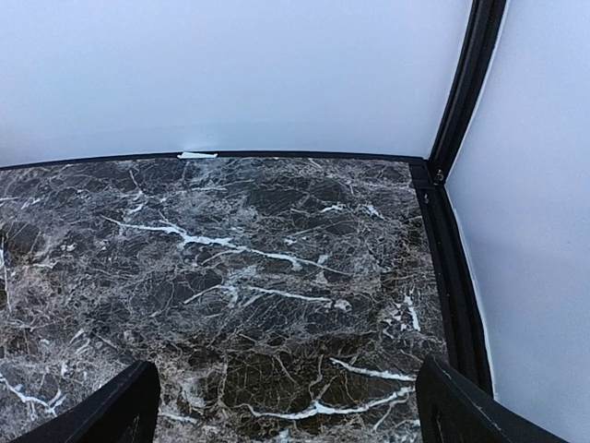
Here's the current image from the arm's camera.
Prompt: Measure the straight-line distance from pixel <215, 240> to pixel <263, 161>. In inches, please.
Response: Approximately 5.6 in.

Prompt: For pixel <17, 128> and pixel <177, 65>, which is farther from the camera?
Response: The farther one is pixel <17, 128>.

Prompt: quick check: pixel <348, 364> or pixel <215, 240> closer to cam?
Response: Pixel <348, 364>, it seems.

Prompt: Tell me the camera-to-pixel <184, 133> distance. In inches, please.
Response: 18.0 in.

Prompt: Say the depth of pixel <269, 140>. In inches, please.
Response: Its depth is about 18.2 in.

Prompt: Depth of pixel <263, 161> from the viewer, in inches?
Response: Its depth is about 17.1 in.

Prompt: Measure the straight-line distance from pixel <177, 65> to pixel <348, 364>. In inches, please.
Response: Straight line: 16.0 in.

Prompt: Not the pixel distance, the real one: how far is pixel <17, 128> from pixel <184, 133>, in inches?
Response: They're about 14.5 in apart.

